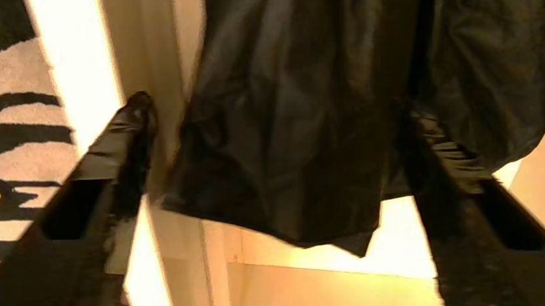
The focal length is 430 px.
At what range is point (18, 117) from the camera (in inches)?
24.17

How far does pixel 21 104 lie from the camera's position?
1.968 ft

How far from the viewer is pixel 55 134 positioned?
636 millimetres

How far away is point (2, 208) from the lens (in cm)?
74.1

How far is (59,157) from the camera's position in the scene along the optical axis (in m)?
0.664

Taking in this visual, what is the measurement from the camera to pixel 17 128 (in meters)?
0.628

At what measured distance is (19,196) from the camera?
72.2 centimetres

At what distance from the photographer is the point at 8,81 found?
1.888 ft

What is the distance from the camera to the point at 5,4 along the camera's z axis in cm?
50.4

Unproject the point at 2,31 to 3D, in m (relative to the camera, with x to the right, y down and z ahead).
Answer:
(-0.357, -0.160, 0.527)
